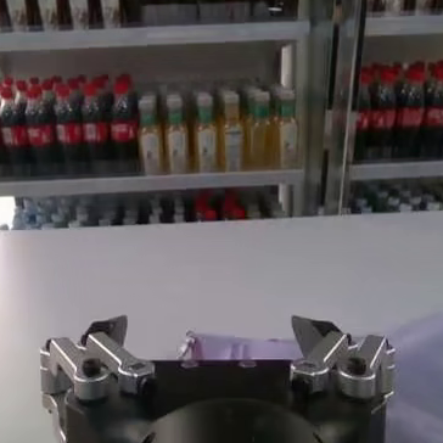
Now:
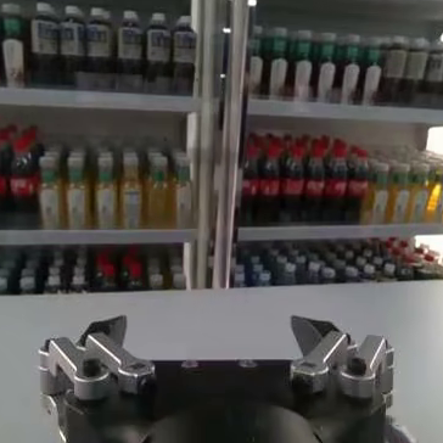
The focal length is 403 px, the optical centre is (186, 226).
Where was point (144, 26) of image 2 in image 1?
out of view
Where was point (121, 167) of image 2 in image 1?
[221, 105]
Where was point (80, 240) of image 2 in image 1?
[182, 185]
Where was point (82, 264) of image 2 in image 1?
[180, 212]
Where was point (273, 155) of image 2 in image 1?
[389, 81]
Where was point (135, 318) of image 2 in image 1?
[280, 243]
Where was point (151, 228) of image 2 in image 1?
[254, 169]
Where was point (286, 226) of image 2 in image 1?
[403, 163]
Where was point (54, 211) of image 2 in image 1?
[154, 155]
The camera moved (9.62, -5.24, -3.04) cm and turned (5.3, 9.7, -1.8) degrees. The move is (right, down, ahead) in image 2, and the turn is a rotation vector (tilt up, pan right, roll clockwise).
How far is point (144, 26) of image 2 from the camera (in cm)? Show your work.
In image 1: out of view, so can't triangulate
Estimated depth ~ 107.8 cm
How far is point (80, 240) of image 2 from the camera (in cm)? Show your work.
In image 1: (182, 185)
Lens distortion: small
Without the rotation = (182, 185) rotated by (-5.3, -9.7, 1.8) degrees = (114, 221)
Disparity in x = 114 - 80 = 34 px
Pixels from centre = 114 - 186 = -72 px
Depth = (focal length * move right - pixels from centre * move ahead) / disparity = (403 * 9.62 - (-72) * (-3.04)) / 34 = (3876.86 - 218.88) / 34 = 3657.98 / 34 = 107.6 cm
